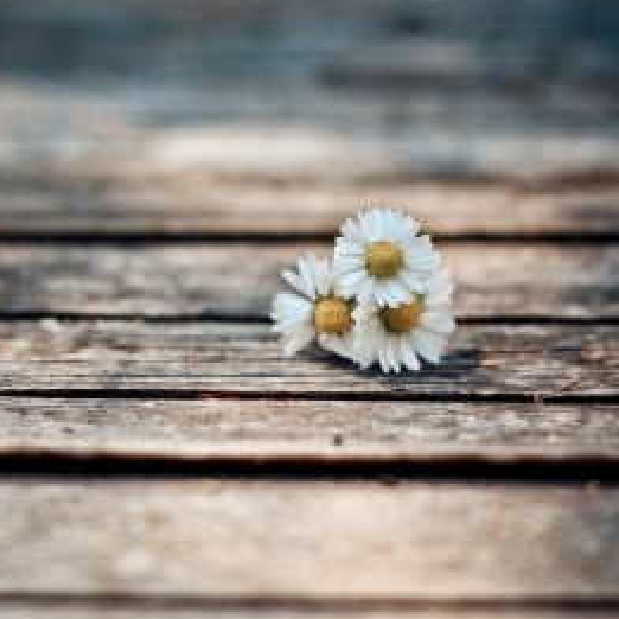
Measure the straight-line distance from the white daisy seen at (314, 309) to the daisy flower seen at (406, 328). About 2.2 centimetres, straight-line.
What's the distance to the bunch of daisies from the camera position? Estimated at 39.1 centimetres.
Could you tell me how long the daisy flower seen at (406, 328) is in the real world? Roughly 2.7 centimetres.
